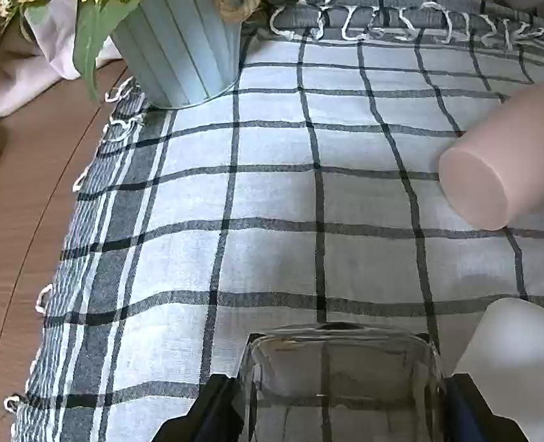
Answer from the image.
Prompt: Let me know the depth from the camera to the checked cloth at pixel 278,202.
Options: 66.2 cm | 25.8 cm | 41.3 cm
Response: 25.8 cm

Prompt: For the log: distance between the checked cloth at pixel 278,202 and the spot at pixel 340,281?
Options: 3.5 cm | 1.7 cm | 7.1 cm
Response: 7.1 cm

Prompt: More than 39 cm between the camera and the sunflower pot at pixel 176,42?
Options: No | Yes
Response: No

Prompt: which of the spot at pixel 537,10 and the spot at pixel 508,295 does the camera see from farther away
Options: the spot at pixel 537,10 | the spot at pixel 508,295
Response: the spot at pixel 537,10

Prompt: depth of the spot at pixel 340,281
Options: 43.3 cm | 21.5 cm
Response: 21.5 cm

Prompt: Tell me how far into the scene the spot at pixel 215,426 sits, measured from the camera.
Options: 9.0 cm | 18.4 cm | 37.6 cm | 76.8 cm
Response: 9.0 cm

